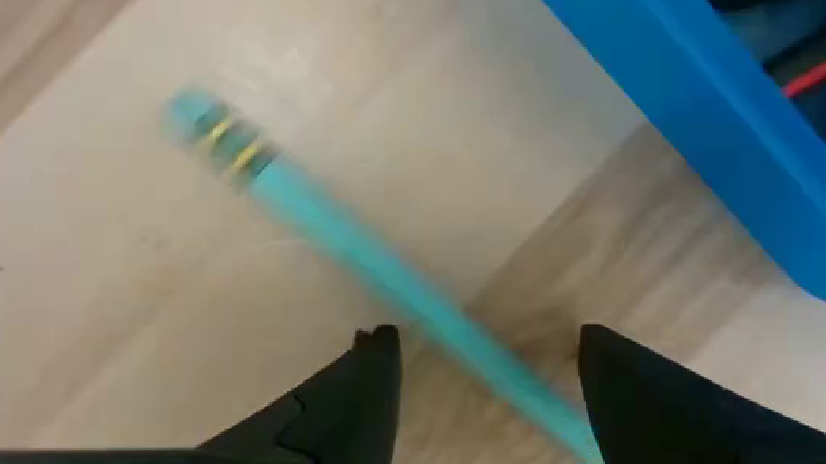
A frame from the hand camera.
Which way should you move, and how far in each direction, so you point directly at the teal pencil? Report lengths in centimetres.
4.3 to the left, 3.3 up
How deep is the teal pencil relative to the fingertips, in the gripper's pointing direction? Report lengths in centimetres. Number only.
0.9
